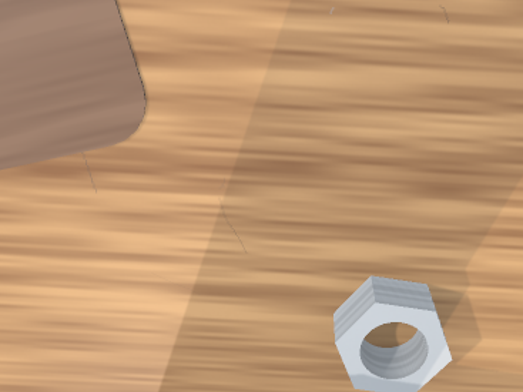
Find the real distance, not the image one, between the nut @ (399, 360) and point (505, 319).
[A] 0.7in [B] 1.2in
B
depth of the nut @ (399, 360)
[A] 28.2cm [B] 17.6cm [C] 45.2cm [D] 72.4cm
B
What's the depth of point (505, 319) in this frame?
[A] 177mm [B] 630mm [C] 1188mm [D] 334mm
A
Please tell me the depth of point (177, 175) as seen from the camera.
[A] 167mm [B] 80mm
A
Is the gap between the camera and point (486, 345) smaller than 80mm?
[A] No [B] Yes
A
